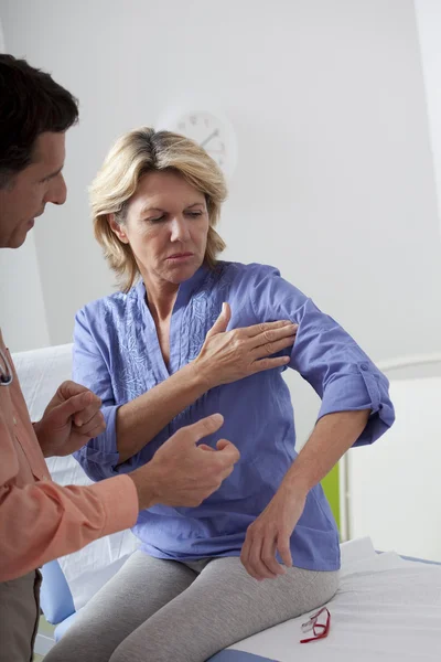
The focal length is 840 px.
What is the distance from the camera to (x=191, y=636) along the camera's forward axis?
139 centimetres

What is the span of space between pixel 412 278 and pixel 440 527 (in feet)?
4.80

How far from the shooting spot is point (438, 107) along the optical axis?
10.6ft

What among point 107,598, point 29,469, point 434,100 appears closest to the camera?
point 29,469

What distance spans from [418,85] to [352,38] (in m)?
0.33

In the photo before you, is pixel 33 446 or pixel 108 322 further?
pixel 108 322

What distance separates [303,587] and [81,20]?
2783 mm

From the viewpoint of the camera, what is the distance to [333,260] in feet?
11.6

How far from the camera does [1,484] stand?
1.10m

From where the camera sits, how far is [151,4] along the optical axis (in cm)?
351

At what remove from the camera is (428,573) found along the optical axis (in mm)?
1701

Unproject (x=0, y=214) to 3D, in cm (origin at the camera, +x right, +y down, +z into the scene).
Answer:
(-31, -17, 120)

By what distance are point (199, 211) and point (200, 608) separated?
759mm

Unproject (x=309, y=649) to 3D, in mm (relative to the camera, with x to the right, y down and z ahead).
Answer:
(147, 526, 1393)

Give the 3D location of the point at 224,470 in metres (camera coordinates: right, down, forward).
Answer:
(0.01, 0.21, 1.27)

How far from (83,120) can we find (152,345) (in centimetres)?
208

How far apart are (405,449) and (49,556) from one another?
140 centimetres

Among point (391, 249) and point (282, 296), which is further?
point (391, 249)

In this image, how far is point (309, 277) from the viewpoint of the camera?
3.56 m

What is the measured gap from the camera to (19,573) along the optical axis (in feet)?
3.64

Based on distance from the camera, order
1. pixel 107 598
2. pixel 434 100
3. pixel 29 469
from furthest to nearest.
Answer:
pixel 434 100 → pixel 107 598 → pixel 29 469

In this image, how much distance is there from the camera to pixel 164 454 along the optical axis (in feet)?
4.08

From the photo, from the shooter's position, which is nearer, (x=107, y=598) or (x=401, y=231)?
(x=107, y=598)
